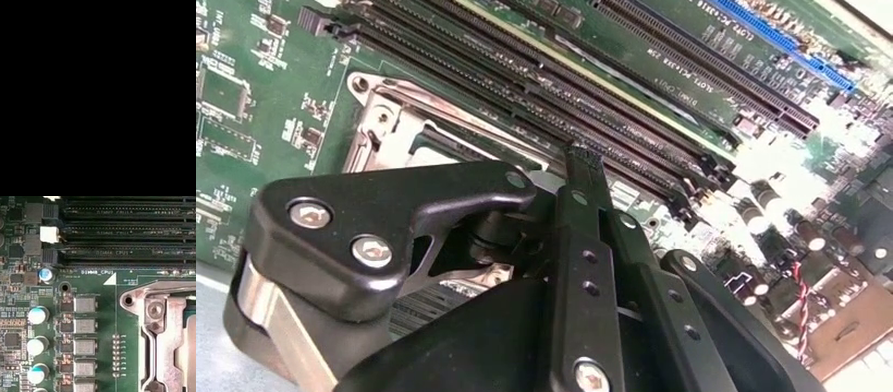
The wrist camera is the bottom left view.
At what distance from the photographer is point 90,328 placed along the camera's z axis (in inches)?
6.44

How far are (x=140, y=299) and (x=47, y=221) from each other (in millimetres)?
57

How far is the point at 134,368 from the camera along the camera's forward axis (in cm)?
16.8

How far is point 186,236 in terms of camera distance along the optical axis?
0.541 feet

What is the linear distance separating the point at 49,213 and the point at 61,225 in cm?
1.3

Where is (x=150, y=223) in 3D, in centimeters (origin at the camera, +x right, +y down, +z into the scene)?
(2.6, -3.5, 16.8)

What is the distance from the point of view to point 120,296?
170 mm

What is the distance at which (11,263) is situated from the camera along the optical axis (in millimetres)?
175

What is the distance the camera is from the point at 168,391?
0.16 metres

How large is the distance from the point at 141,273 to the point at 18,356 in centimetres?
7.4

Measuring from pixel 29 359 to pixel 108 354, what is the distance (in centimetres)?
4.0

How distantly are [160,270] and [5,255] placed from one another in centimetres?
7.8

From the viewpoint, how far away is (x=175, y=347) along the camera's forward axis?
16.0cm

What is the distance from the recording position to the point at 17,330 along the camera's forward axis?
0.571ft

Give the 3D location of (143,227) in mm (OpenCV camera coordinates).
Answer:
(23, -33, 169)

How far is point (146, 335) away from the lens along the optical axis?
164 mm

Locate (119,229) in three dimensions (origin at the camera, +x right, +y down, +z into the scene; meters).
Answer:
(0.011, -0.032, 0.170)
